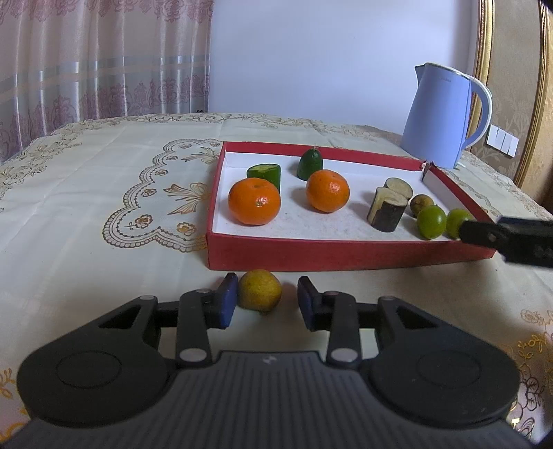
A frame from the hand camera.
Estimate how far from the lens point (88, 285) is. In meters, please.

0.145m

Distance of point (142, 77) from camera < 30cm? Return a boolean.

false

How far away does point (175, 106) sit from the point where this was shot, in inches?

42.8in

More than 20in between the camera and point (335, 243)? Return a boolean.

false

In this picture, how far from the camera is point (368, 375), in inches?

2.1in

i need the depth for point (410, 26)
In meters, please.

0.722m

